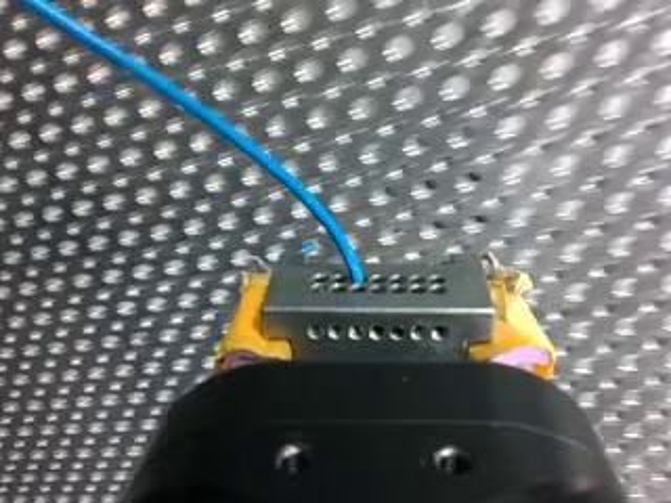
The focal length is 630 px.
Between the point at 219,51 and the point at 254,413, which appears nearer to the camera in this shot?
the point at 254,413

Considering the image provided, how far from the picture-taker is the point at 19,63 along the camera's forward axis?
0.319 m

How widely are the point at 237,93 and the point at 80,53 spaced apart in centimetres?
7.9

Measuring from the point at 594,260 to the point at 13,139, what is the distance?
0.955 ft

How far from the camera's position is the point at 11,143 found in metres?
0.338

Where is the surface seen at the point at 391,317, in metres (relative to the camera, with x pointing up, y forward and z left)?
(-0.012, 0.115, -0.010)

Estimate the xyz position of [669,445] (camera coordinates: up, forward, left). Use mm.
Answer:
(-94, 294, -162)

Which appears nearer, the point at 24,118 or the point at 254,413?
the point at 254,413

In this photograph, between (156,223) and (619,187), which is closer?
(619,187)

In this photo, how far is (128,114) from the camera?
312 mm

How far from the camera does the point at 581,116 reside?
249 millimetres

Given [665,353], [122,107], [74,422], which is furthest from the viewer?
[74,422]

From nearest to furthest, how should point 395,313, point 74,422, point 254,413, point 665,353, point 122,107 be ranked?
point 254,413
point 395,313
point 665,353
point 122,107
point 74,422

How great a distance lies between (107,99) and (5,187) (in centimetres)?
8.8

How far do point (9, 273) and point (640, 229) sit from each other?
1.112ft

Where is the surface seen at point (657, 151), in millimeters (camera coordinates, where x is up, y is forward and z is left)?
(40, 249, -130)

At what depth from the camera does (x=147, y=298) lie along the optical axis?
0.357 meters

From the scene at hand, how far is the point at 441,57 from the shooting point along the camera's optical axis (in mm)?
255

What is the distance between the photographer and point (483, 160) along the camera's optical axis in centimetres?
26.8

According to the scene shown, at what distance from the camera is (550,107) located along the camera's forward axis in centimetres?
25.1

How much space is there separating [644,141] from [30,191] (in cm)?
30.3

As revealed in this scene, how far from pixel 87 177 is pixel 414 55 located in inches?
7.12

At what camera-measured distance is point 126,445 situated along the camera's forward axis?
1.366 feet
